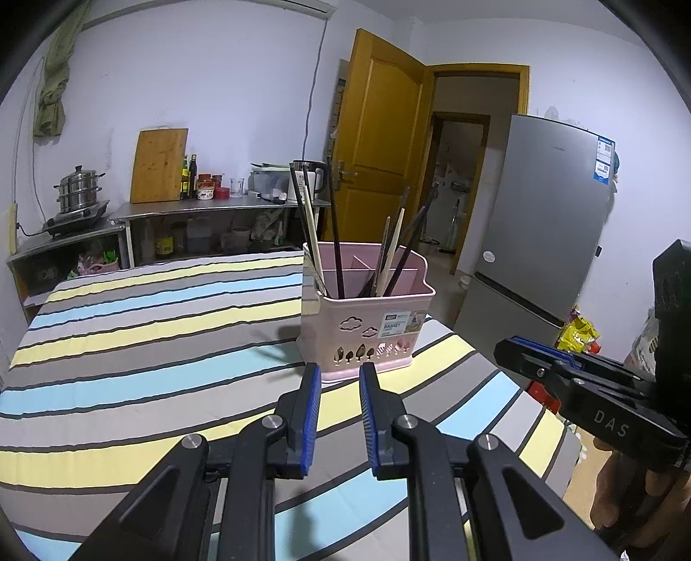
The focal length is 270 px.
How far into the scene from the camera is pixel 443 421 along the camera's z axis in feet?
0.879

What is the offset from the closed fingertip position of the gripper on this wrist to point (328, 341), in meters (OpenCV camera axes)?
(-0.014, 0.008, 0.153)

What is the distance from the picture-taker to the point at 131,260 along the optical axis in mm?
933

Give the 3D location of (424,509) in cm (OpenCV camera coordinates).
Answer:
(1.9, 4.7, 4.4)

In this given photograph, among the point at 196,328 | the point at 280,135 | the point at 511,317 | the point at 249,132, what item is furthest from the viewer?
the point at 280,135

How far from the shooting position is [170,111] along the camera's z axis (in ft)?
3.258

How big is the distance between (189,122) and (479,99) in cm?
295.7

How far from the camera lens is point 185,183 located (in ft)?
4.053

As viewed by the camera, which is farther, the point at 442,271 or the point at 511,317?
the point at 442,271

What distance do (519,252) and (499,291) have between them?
0.196 meters

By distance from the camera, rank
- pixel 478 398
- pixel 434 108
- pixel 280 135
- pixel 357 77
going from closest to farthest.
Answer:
pixel 478 398
pixel 357 77
pixel 280 135
pixel 434 108

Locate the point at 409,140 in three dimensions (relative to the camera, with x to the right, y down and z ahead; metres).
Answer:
(0.498, -1.190, 1.648)

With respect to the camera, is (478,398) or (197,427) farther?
(478,398)

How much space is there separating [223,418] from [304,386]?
0.187m

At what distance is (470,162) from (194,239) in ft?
11.318

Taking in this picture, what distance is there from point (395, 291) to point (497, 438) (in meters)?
0.287

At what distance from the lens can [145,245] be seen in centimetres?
115.8

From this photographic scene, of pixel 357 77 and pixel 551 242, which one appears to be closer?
pixel 551 242

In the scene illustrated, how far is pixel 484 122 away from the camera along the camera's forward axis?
2162mm

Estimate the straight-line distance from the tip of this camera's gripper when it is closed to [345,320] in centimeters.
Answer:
14.6

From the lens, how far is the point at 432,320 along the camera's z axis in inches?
18.11

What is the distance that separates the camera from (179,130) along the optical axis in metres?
1.064

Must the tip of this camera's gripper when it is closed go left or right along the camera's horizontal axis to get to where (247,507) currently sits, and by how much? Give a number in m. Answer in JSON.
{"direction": "left", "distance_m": 0.022}

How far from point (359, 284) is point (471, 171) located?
377.1cm

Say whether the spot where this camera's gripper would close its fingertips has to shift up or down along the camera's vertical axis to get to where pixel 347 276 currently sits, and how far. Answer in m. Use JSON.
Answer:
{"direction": "up", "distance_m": 0.063}

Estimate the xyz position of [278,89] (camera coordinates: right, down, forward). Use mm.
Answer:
(-416, -1385, 1283)

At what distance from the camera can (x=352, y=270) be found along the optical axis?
0.993 feet
